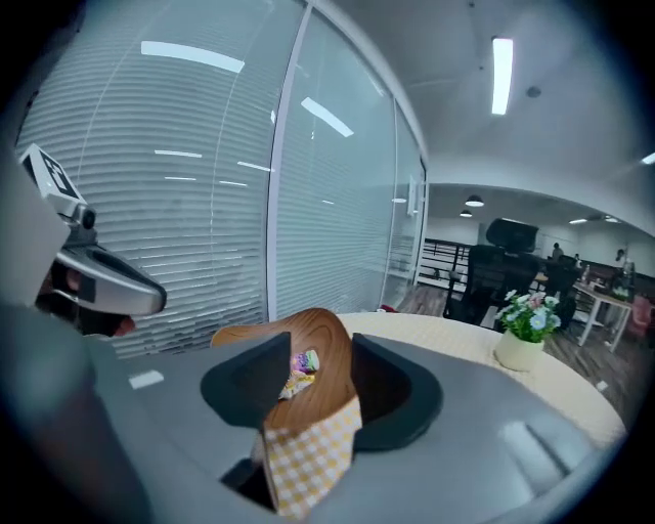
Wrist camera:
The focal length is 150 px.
* **the sweets at (298, 370) range from camera:** 0.230 m.
* **depth at the surface at (435, 225):** 3.425 m.
* **closest to lens, the surface at (375, 367) or the surface at (316, 361):** The surface at (375, 367).
* **Euclidean distance the sweets at (298, 370) to the surface at (379, 218):** 1.024 m.
* **the surface at (342, 248) depth (from camera):** 0.777 m.
* **more distant of the surface at (353, 218) / the surface at (379, 218):** The surface at (379, 218).
* **viewer distance to the surface at (232, 293):** 0.427 m.
